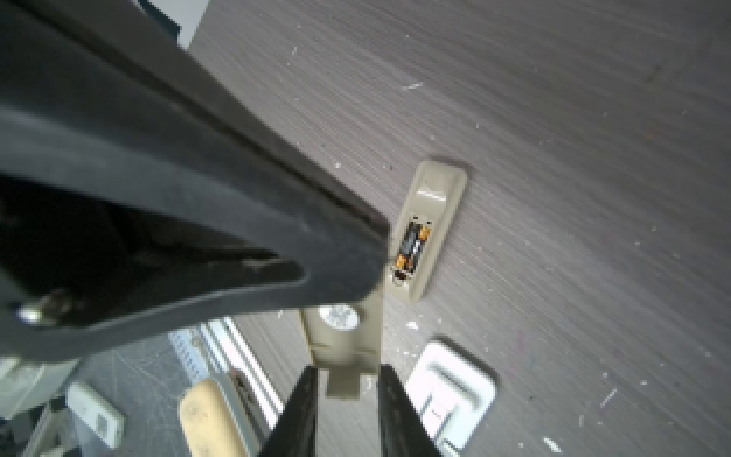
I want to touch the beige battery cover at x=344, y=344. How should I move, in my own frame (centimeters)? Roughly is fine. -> Left by 0 cm, up by 2 cm, back by 0 cm
